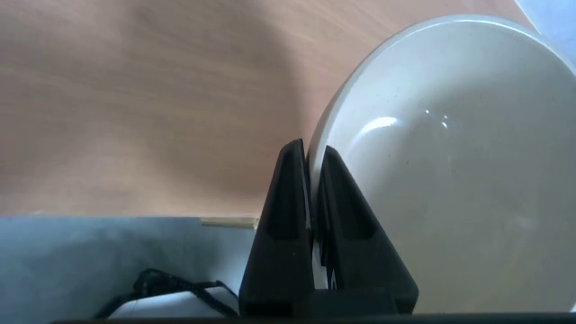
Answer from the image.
Seen from the camera, the surface at (139, 160) lies at a depth of 5.3 inches.
Measured from the camera, the closer of the surface at (59, 87) and the surface at (238, 179) is the surface at (59, 87).
In the real scene, the surface at (552, 101) and the surface at (124, 133) are separated by 7.9 inches, point to point.
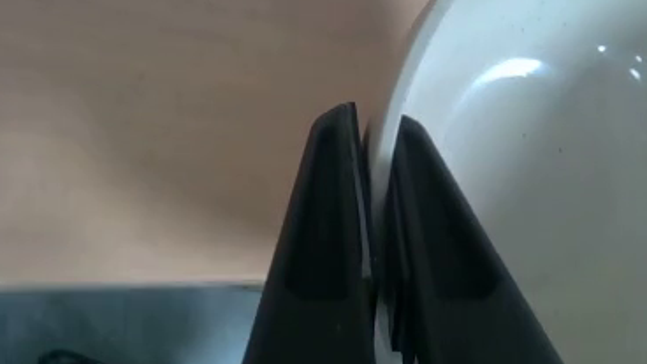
Seen from the camera, the surface at (628, 157) lies at a depth of 6.5 inches.
Measured from the camera, the closer of the surface at (361, 6) and the surface at (519, 231) is the surface at (519, 231).
In the real scene, the surface at (561, 315) and the surface at (361, 6) are separated by 4.9 inches, point to point.
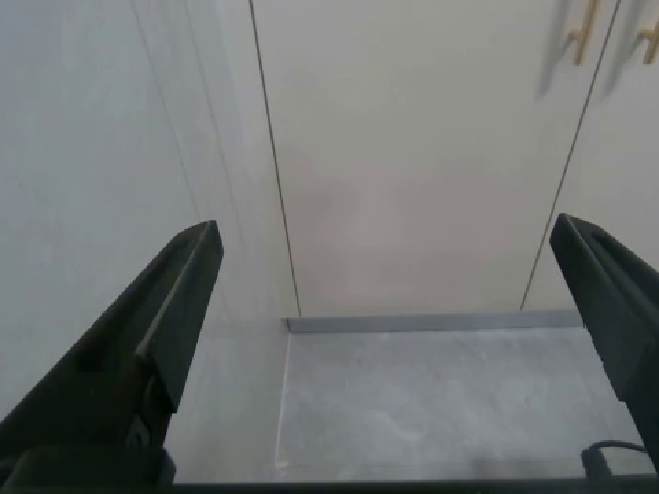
Seen from the camera, the surface at (586, 172) lies at a depth of 23.2 inches.
Measured from the camera, the closer of the surface at (117, 240) and the surface at (275, 62) is the surface at (117, 240).
In the real scene, the surface at (586, 172) and the surface at (117, 240) are separated by 23.0 inches, point to point.
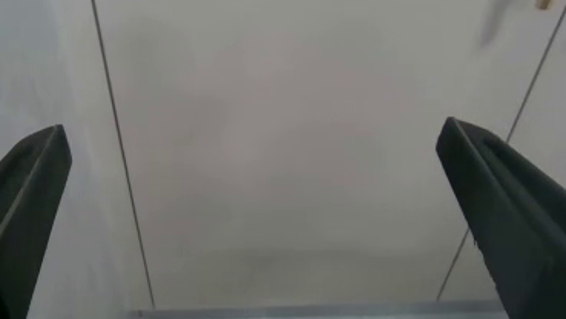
Seen from the camera, the surface at (344, 89) lies at a depth of 18.3 inches.
Measured from the camera, the closer of the surface at (240, 147) and the surface at (72, 54) is the surface at (72, 54).
In the real scene, the surface at (240, 147) and the surface at (385, 109) are separated by 5.6 inches, point to point.
